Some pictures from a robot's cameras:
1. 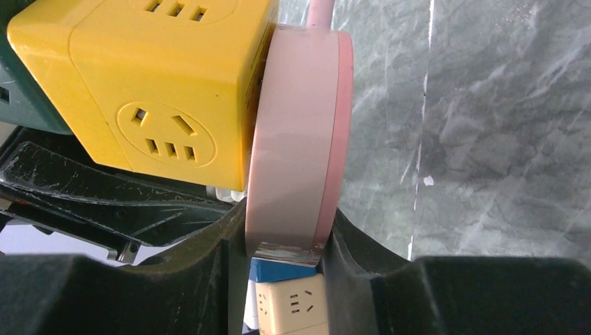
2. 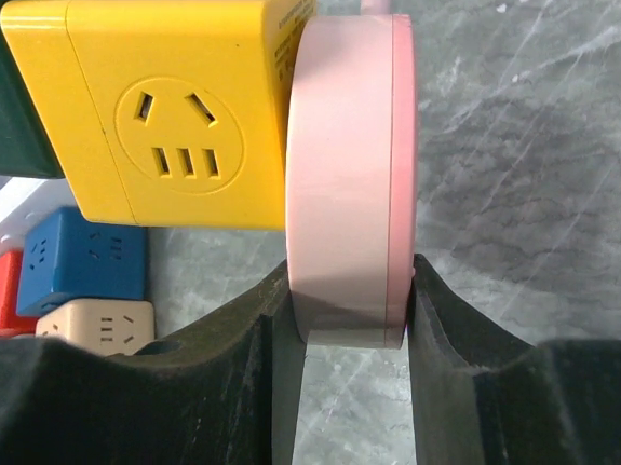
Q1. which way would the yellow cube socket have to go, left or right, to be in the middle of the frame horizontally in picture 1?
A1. right

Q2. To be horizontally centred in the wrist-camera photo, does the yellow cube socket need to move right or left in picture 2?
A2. right

